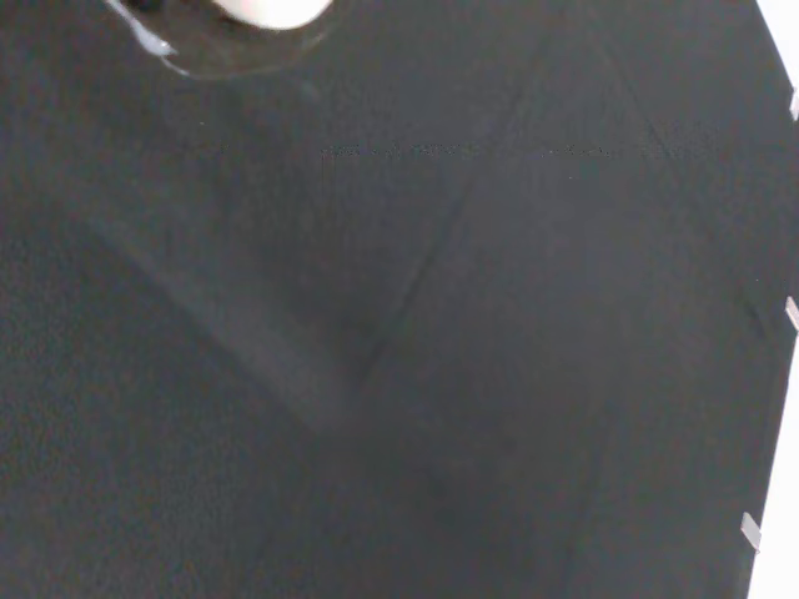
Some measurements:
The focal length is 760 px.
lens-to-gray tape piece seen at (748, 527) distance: 0.718 meters
